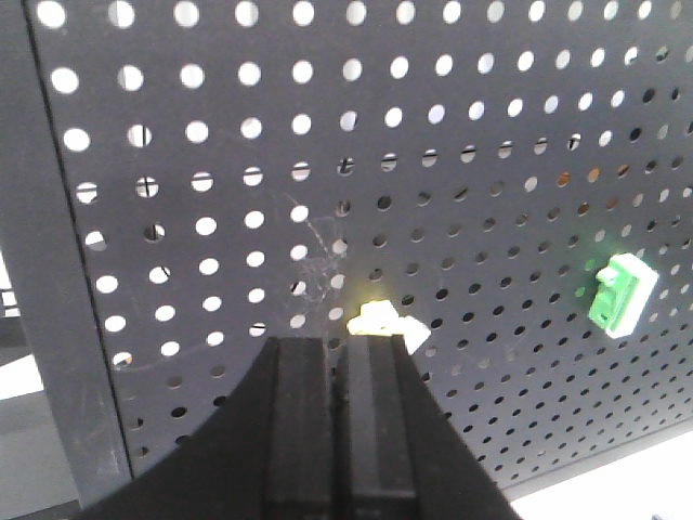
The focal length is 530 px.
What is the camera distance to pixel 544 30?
0.185m

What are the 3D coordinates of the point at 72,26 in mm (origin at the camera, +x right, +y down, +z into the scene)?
(-67, -54, 138)

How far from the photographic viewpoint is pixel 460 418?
28.0 cm

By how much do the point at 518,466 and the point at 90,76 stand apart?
0.316 metres

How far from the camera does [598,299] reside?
0.846 ft

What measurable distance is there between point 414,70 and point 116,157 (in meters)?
0.097

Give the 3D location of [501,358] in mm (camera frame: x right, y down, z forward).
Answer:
(84, 61, 268)

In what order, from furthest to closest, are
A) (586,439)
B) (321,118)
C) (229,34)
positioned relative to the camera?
(586,439), (321,118), (229,34)

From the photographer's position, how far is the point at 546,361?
0.285 metres

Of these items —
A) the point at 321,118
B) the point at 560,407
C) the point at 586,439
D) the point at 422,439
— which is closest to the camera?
the point at 422,439

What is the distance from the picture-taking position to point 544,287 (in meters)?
0.253

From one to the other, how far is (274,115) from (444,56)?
0.060m

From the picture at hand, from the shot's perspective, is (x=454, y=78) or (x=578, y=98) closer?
(x=454, y=78)

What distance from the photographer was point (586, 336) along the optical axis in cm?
28.9

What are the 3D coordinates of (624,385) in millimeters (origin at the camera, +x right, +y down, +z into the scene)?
(179, 92, 331)

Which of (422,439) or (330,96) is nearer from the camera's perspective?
(422,439)

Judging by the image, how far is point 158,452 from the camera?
0.715 feet

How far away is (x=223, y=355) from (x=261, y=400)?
0.125 m

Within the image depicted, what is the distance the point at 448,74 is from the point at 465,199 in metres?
0.051

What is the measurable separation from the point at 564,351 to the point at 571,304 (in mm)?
35

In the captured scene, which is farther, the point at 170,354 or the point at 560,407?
the point at 560,407

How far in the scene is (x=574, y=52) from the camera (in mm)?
194

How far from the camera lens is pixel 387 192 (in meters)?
0.194
